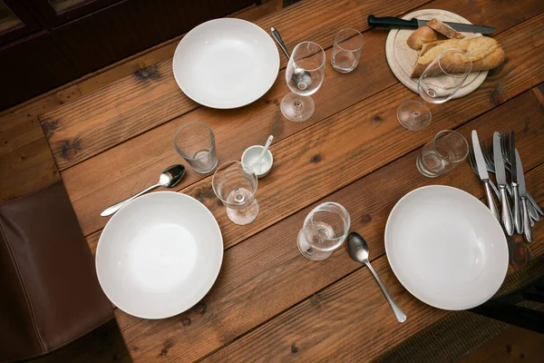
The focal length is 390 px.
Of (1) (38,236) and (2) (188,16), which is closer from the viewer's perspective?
(1) (38,236)

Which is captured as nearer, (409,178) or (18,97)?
(409,178)

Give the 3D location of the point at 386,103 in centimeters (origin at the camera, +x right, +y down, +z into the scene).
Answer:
(36, -25, 122)

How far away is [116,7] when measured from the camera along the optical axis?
6.24 ft

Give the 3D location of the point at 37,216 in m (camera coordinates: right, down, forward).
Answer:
(-0.85, 0.13, 1.41)

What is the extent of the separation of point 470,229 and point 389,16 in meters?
0.74

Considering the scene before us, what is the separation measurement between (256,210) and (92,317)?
0.71 metres

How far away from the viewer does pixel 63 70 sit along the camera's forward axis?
2.13 metres

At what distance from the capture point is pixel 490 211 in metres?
1.05

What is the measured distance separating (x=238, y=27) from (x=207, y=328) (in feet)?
3.01

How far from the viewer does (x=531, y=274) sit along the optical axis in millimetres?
1837

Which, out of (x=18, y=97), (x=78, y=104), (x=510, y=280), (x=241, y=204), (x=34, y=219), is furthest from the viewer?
(x=18, y=97)

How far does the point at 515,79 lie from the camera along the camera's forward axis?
1272mm

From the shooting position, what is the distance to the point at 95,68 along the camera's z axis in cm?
225

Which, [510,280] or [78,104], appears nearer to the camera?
[78,104]

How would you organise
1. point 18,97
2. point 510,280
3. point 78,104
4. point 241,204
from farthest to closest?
1. point 18,97
2. point 510,280
3. point 78,104
4. point 241,204

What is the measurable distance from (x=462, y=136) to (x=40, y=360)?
1.99 metres

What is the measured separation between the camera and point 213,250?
39.8 inches

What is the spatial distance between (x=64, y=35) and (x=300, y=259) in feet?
5.44

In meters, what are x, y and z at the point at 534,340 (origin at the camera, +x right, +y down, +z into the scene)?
(1.27, 0.77, 1.87)

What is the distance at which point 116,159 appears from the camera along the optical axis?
1122 mm

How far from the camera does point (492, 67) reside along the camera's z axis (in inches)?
48.7

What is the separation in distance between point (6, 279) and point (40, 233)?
19cm
